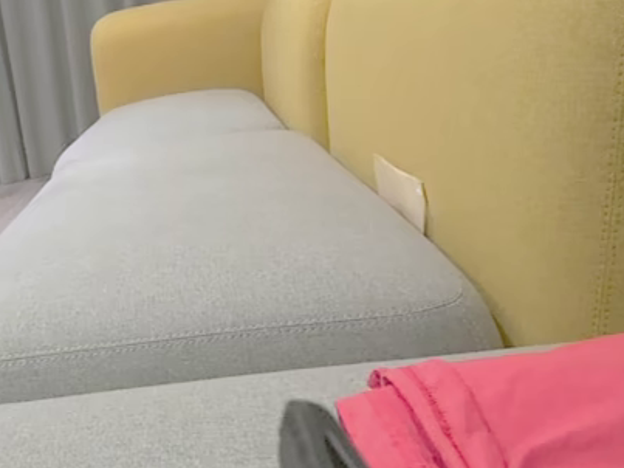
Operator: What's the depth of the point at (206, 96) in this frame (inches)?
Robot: about 101.9 in
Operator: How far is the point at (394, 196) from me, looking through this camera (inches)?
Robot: about 44.0 in
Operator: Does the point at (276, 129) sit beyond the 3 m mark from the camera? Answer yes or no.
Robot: no
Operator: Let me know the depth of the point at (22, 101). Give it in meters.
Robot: about 3.682 m
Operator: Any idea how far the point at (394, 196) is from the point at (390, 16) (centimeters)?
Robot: about 24.1 cm
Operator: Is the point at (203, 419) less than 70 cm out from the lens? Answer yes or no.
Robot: yes
